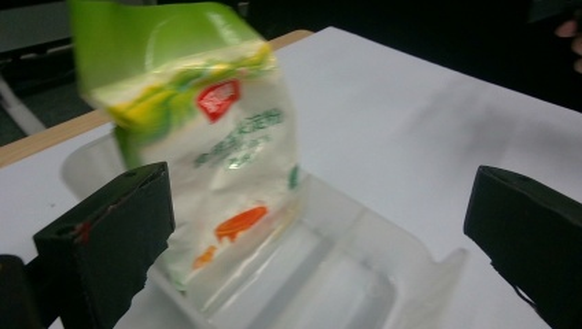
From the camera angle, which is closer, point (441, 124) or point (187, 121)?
point (187, 121)

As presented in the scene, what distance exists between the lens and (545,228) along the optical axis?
2.50 inches

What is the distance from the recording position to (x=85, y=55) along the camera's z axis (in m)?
0.113

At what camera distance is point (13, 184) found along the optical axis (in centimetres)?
29.0

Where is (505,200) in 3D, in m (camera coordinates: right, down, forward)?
(0.053, 0.009, 0.072)

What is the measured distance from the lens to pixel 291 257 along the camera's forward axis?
0.846ft

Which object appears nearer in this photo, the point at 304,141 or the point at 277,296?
the point at 277,296

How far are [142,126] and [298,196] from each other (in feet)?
0.501

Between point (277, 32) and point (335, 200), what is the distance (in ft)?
4.736

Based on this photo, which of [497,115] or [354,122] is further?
[497,115]

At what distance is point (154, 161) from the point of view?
0.141 metres

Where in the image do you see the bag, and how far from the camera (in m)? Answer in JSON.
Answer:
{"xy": [199, 129], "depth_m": 0.159}

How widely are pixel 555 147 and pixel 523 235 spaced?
1.545 feet

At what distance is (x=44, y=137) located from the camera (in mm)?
360

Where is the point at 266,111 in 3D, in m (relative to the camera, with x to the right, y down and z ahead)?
(-0.016, -0.035, 0.195)

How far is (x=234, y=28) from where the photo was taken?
0.183 metres

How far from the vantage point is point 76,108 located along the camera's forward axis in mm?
1410

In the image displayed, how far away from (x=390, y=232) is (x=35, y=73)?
6.558ft
